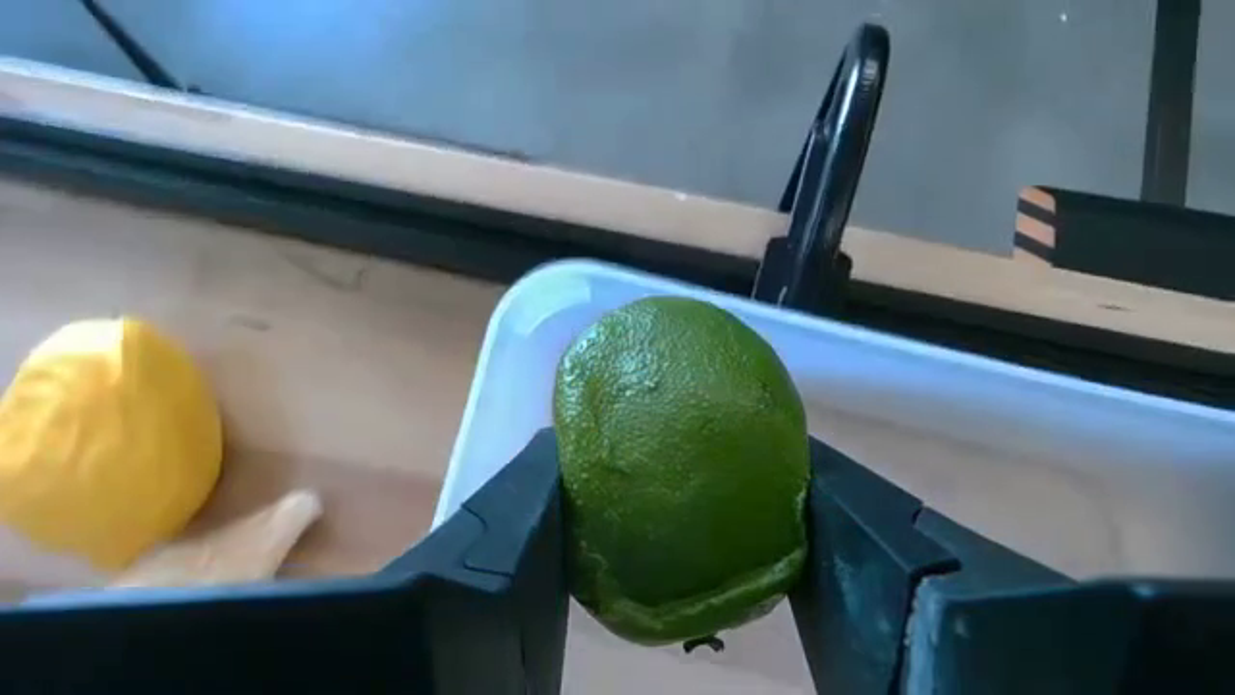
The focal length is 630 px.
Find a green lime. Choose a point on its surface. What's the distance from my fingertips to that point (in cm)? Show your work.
Where the fingertips would meet: at (691, 457), depth ≈ 10.9 cm
Green lime: at (680, 464), depth ≈ 8.2 cm
Forward = object depth − fingertip depth = 8.2 − 10.9 = -2.7 cm
Right of the fingertips ≈ -0.4 cm
Down from the fingertips ≈ -0.4 cm
Straight-line distance = √(forward² + right² + down²) = √((-2.7)² + (-0.4)² + (-0.4)²) = 2.8 cm
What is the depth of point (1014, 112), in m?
1.110
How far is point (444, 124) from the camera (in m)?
1.130
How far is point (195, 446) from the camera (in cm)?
18.2
